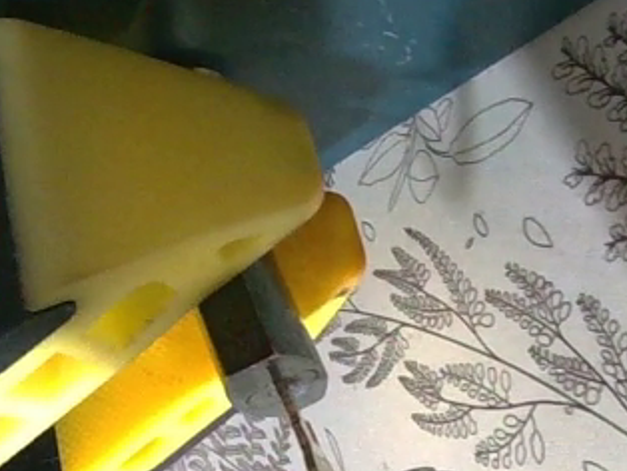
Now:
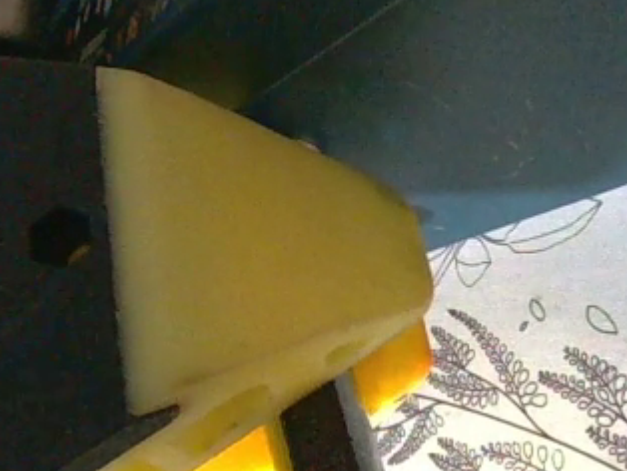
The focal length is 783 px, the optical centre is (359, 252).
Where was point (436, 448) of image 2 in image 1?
[403, 370]
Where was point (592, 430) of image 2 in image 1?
[533, 349]
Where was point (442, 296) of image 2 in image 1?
[399, 215]
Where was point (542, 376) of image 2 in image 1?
[488, 294]
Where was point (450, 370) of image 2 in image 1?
[410, 291]
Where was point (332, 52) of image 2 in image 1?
moved
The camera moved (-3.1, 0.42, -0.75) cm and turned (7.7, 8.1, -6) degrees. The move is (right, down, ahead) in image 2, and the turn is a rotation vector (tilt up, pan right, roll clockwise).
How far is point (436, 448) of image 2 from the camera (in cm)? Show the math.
Same point in image 1: (403, 370)
Lens distortion: small
Without the rotation = (403, 370) rotated by (-7.7, -8.1, 6) degrees = (273, 479)
Disparity in x = 273 - 436 = -163 px
Pixels from centre = 273 - 359 = -86 px
Depth = (focal length × move right - pixels from centre × move ahead) / disparity = (783 × (-3.1) - (-86) × (-0.75)) / (-163) = (-2427.3 - 64.5) / (-163) = -2491.8 / (-163) = 15.3 cm
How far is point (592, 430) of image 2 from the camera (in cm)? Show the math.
Same point in image 1: (533, 349)
Lens distortion: small
Without the rotation = (533, 349) rotated by (-7.7, -8.1, 6) degrees = (406, 467)
Disparity in x = 406 - 592 = -186 px
Pixels from centre = 406 - 359 = 47 px
Depth = (focal length × move right - pixels from centre × move ahead) / disparity = (783 × (-3.1) - 47 × (-0.75)) / (-186) = (-2427.3 - (-35.25)) / (-186) = -2392.05 / (-186) = 12.9 cm
